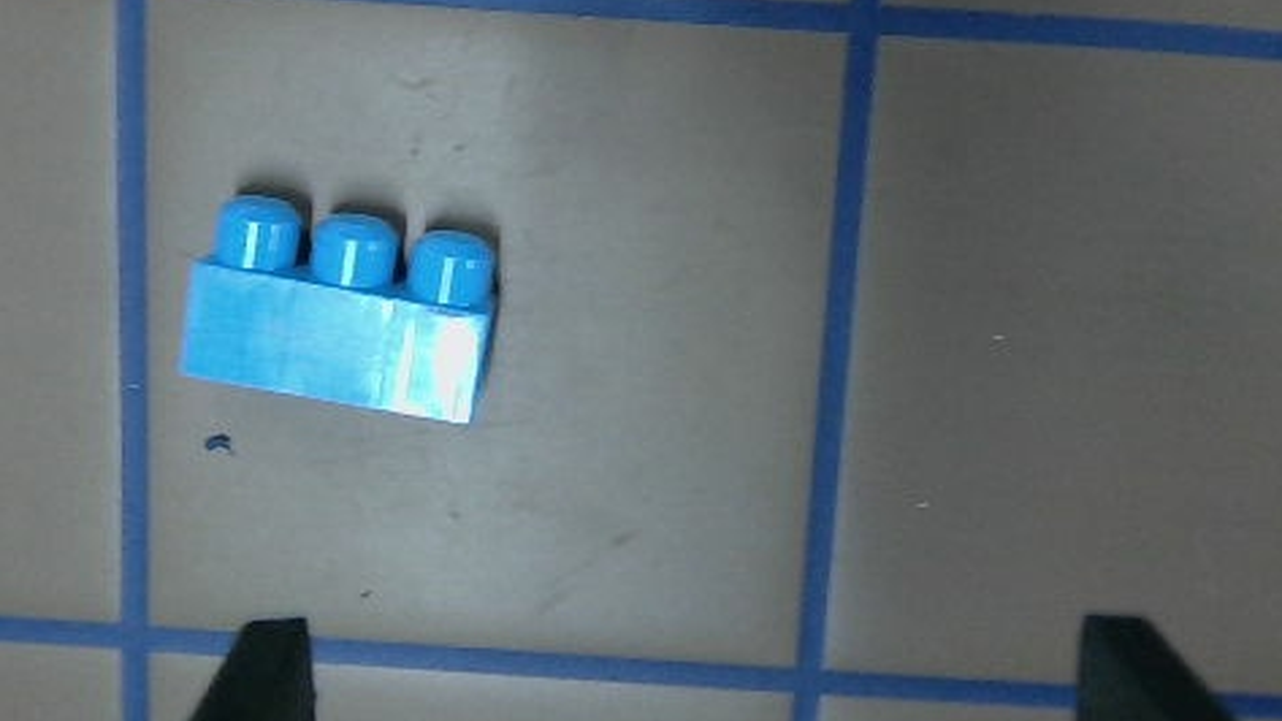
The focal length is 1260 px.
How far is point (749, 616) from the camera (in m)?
0.45
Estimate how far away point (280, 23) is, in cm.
41.5
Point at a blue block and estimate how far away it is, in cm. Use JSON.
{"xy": [323, 329], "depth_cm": 40.1}
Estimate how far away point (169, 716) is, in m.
0.46
